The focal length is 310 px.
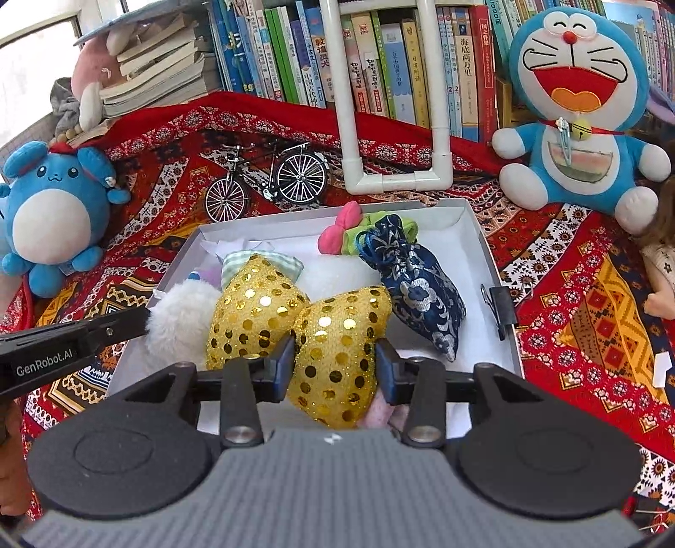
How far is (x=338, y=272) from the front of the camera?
0.220 metres

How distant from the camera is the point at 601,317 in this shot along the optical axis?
19.2 cm

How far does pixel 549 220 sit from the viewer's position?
11.22 inches

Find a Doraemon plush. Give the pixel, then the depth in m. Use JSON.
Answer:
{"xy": [578, 126], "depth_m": 0.222}

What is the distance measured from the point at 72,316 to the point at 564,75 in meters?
0.639

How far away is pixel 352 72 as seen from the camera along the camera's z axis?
352mm

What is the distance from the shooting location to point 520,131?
296 mm

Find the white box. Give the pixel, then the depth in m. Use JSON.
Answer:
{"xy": [472, 229], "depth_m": 0.268}

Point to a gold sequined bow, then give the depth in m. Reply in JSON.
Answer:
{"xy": [333, 337], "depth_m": 0.130}

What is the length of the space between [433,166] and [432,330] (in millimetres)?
249

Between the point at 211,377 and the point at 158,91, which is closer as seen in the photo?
the point at 211,377

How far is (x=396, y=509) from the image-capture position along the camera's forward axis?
0.037 m

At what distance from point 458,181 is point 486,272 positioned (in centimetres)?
17.5

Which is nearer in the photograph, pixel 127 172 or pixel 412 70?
pixel 412 70

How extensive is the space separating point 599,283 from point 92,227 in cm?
65.8

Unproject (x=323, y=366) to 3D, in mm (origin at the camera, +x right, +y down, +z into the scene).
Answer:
(-5, 41, 127)

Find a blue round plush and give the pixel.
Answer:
[55,210]

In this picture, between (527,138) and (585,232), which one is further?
(527,138)

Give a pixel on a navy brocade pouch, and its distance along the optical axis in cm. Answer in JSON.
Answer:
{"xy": [416, 287], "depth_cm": 17.1}

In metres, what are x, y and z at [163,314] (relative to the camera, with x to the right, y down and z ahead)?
(-0.117, 0.030, 0.191)

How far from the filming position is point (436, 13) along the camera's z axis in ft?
0.808

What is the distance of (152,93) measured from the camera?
0.323 metres
